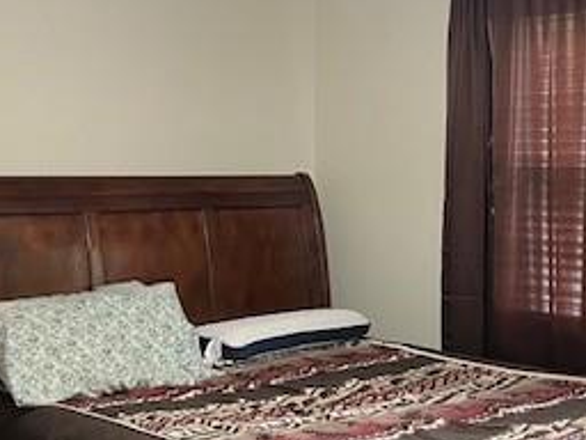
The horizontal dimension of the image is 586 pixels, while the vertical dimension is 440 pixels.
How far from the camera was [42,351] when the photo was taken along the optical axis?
10.7ft

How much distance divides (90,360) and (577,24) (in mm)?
1975

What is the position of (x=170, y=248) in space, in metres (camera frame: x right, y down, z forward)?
(-0.45, 0.11, 4.05)

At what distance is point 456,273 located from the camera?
4017mm

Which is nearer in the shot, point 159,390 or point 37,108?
point 159,390

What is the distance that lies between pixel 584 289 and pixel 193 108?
1.73m

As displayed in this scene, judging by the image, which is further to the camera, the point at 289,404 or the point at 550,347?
the point at 550,347

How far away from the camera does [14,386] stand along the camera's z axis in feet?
10.4

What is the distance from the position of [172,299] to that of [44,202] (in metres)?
0.56

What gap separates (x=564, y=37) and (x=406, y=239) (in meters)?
1.12

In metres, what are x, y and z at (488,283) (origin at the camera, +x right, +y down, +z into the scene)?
(0.73, 0.24, 3.94)

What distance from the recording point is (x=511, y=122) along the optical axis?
3842 millimetres

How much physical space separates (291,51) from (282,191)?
2.17 ft

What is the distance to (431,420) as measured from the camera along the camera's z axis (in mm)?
2778

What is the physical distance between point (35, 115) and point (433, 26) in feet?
5.14

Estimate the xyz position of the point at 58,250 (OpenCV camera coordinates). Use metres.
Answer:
(-0.81, 0.11, 3.77)

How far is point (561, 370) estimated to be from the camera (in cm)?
367

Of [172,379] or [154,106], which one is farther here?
[154,106]

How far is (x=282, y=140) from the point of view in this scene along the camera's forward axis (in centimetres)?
466

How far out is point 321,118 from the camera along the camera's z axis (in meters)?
4.74

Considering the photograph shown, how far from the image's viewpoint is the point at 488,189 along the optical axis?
3936mm
